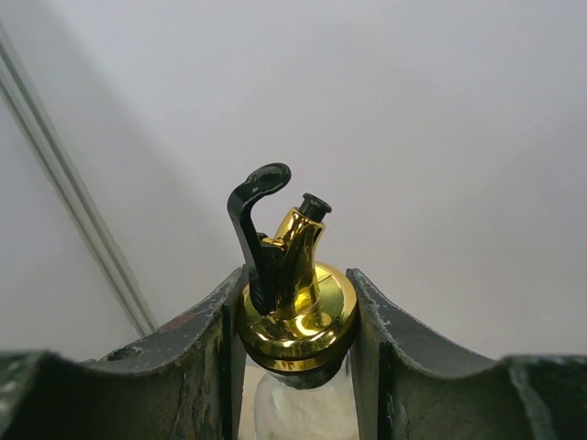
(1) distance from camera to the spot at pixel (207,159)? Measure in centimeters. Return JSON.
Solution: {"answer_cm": 53.7}
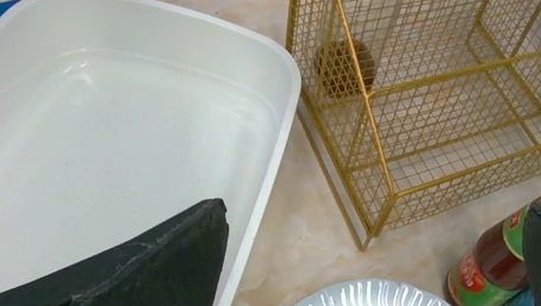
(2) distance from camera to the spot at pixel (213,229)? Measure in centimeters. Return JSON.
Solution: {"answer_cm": 14.4}
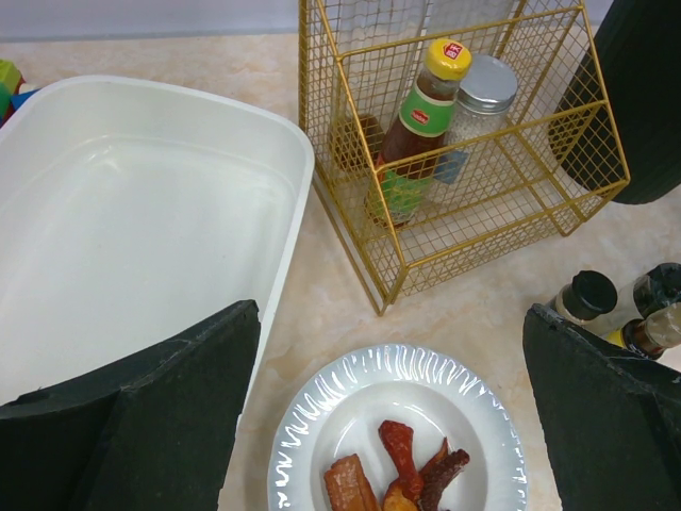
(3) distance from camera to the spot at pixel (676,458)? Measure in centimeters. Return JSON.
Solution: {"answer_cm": 6.5}
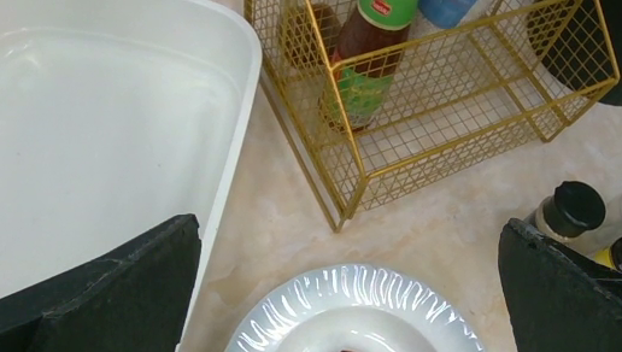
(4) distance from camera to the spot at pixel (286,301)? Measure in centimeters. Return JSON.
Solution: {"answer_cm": 39.4}
